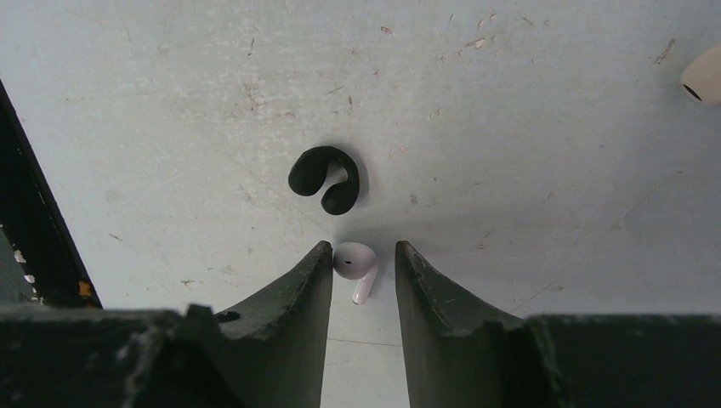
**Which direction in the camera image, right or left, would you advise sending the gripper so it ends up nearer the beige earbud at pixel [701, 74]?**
Right.

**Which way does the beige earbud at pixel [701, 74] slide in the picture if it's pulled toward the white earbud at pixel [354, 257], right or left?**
Left.

